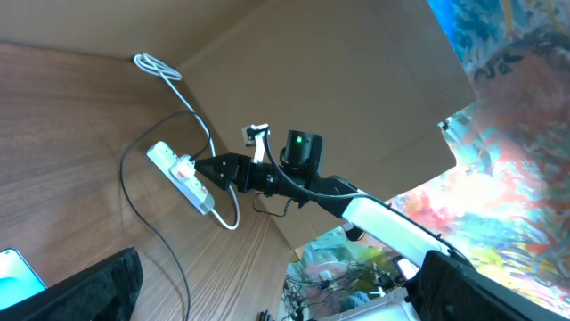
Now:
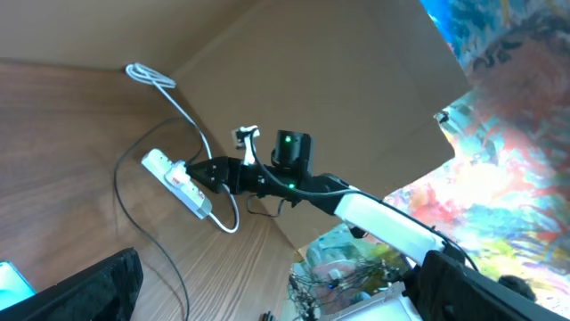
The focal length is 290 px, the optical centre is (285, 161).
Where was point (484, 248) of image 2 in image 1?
[474, 257]
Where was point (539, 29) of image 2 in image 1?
[540, 44]
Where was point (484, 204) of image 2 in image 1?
[476, 213]
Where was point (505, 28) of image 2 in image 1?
[507, 40]
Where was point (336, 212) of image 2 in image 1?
[343, 215]
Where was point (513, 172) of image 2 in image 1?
[506, 183]
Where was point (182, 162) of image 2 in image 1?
[187, 156]
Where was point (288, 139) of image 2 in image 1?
[299, 139]
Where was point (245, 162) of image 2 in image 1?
[254, 160]
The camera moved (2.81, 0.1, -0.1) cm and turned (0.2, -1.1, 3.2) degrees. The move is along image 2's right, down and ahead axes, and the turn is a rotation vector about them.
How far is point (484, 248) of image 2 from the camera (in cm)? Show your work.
Same point in image 1: (474, 257)
Lens distortion: small
Corrected for the turn = (474, 257) rotated by (-0.2, 1.1, -3.2) degrees = (487, 248)
Disparity in x = 487 - 484 = 3 px, too small to triangulate
Depth by eye ≈ 245.9 cm
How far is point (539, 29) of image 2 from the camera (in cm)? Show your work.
Same point in image 1: (540, 44)
Lens distortion: small
Corrected for the turn = (540, 44) rotated by (-0.2, 1.1, -3.2) degrees = (543, 29)
Disparity in x = 543 - 539 = 4 px, too small to triangulate
Depth by eye ≈ 200.3 cm
